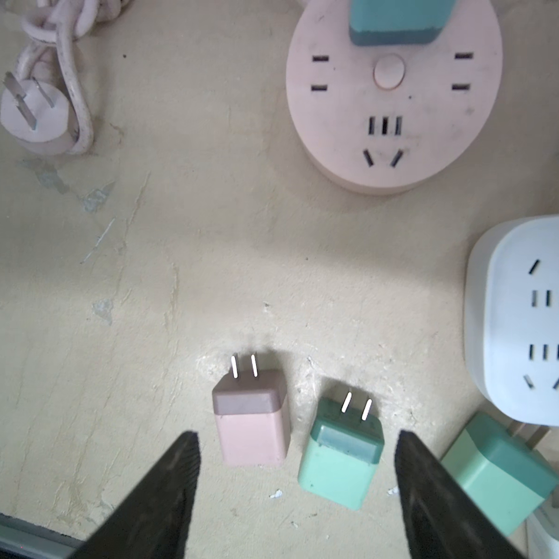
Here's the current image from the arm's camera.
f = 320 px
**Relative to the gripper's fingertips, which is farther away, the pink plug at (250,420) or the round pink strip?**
round pink strip

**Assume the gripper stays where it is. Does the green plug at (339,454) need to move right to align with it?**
Nope

